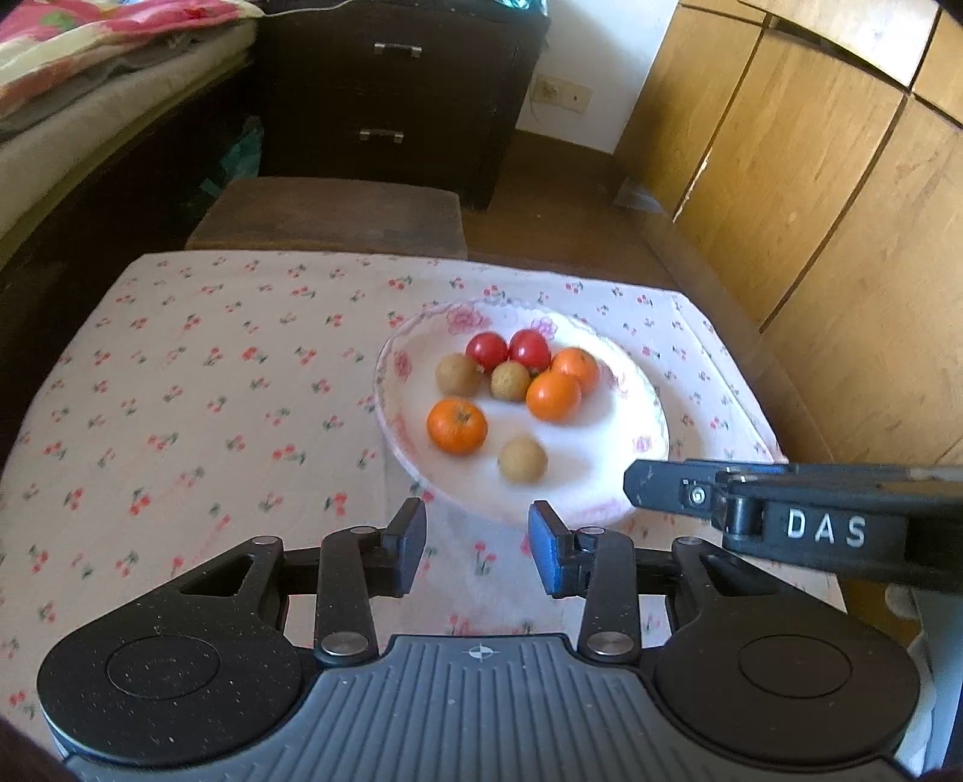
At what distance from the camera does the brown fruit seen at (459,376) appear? 27.4cm
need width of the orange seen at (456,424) 3.4cm
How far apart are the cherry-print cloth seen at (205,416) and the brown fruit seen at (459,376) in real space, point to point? 16.1cm
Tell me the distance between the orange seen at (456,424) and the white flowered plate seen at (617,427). 11.7cm
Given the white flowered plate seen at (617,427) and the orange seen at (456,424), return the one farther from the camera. the white flowered plate
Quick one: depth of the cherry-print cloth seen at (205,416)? 23.8cm
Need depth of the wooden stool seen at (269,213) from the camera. 39.5cm
